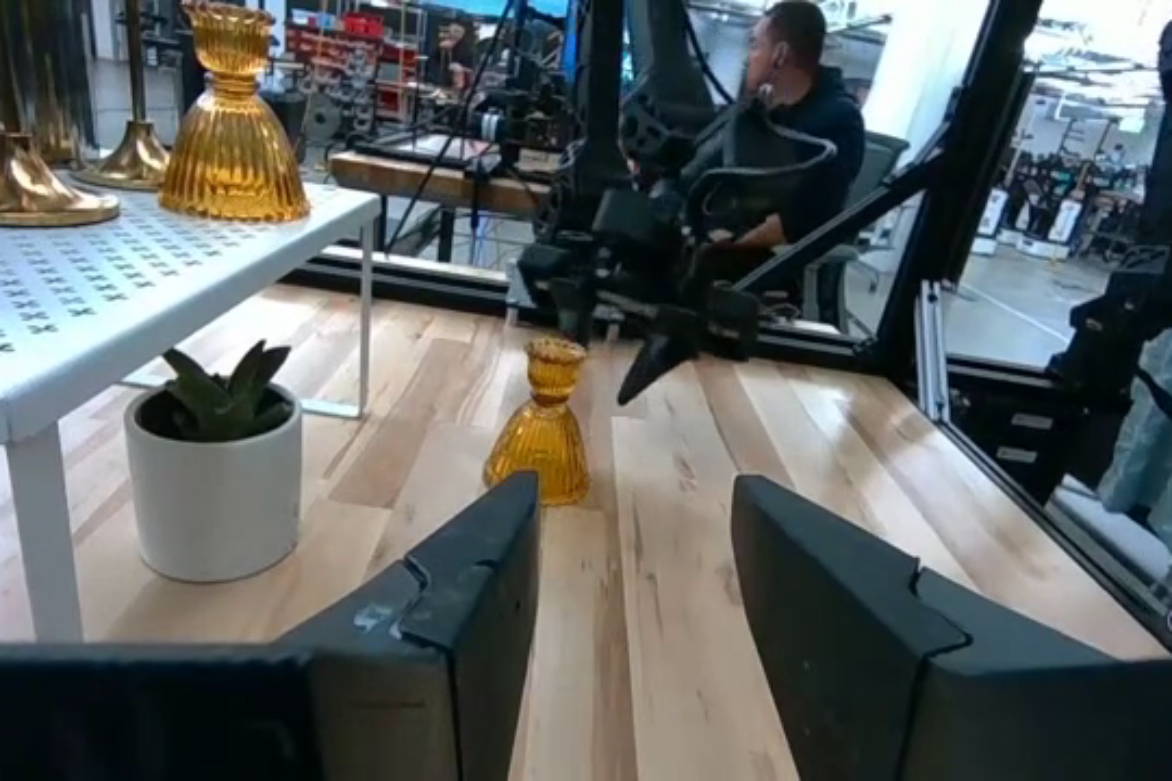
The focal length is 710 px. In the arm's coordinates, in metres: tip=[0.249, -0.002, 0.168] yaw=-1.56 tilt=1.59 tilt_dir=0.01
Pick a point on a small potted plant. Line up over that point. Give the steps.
Small potted plant: pixel (213, 465)
Where the gripper would land: below the image
Error right in the image ≈ -0.159 m
Error up in the image ≈ 0.187 m
Image right, in the arm's axes = (cos(yaw), sin(yaw)) = (cos(-1.56), sin(-1.56)) = (0.011, -1.000)
Image up, in the arm's axes = (-sin(yaw), cos(yaw)) = (1.000, 0.011)
Move = error right × image right + error up × image up = -0.159 × (0.011, -1.000) + 0.187 × (1.000, 0.011) = (0.185, 0.161) m
Target = tip + move = (0.249, -0.002) + (0.185, 0.161) = (0.434, 0.159) m
Length of the move = √(0.185² + 0.161²) = 0.245 m
Lined up already (within 0.02 m)? 0.245 ≥ 0.02, so no
